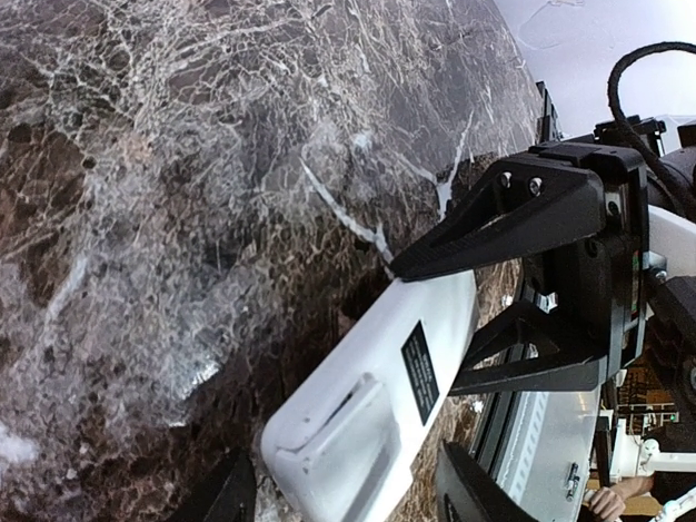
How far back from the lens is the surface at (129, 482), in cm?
The camera is 7.5 cm from the surface at (129, 482).

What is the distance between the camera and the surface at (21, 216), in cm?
Close to 6.6 cm.

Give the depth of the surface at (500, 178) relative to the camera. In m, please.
Roughly 0.152 m from the viewpoint.

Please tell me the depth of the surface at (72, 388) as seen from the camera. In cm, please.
It's about 7.0 cm away.

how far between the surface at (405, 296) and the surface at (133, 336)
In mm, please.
84 mm

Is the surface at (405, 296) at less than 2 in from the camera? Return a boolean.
False

